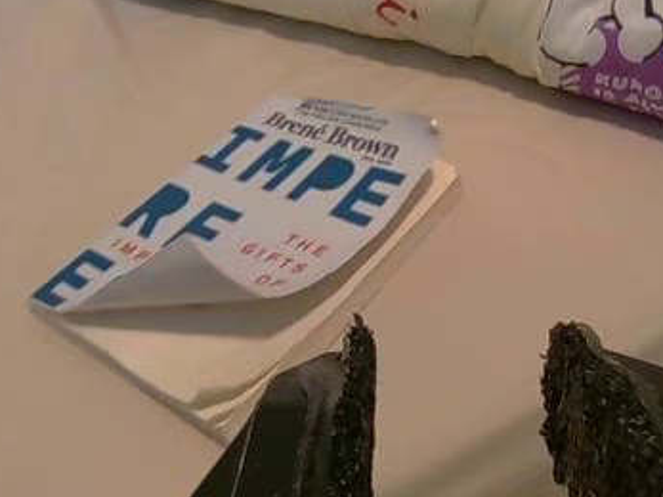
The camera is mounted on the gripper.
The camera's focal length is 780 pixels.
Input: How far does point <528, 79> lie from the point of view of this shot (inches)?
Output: 19.6in
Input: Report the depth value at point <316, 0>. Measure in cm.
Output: 51.7cm
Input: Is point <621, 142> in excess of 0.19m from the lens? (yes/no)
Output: Yes
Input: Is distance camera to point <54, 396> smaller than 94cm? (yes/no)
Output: Yes
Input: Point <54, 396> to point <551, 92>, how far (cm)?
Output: 33.5cm
